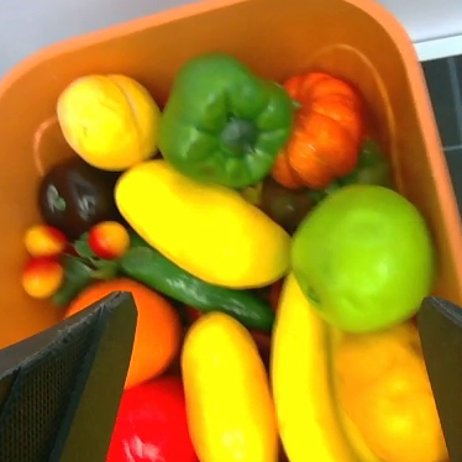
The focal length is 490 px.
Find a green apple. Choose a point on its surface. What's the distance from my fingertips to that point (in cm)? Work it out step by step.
Where the fingertips would meet: at (278, 303), depth: about 14.9 cm
Green apple: at (362, 256), depth: about 24.4 cm
Forward = object depth - fingertip depth = 24.4 - 14.9 = 9.5 cm
Right of the fingertips: about 4.0 cm
Down from the fingertips: about -1.2 cm
Total distance = sqrt(forward^2 + right^2 + down^2) = sqrt(9.5^2 + 4.0^2 + (-1.2)^2) = 10.4 cm
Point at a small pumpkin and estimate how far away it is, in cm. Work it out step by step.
Pixel: (320, 127)
Opposite edges: (315, 187), (330, 75)
Apparent span = sqrt((330 - 315)^2 + (187 - 75)^2) = 113 px
True span: about 7.4 cm
Depth = focal length * true span / apparent span = 490 * 7.4 / 113 = 32.1 cm
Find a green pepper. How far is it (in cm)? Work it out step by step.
Pixel: (224, 120)
Opposite edges: (169, 96), (278, 151)
Apparent span = sqrt((278 - 169)^2 + (151 - 96)^2) = 122 px
True span: about 7.0 cm
Depth = focal length * true span / apparent span = 490 * 7.0 / 122 = 28.1 cm
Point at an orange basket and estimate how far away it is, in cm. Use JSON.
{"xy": [4, 155], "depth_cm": 30.4}
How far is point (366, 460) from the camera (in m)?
0.283
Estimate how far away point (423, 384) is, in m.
0.263
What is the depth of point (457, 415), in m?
0.117
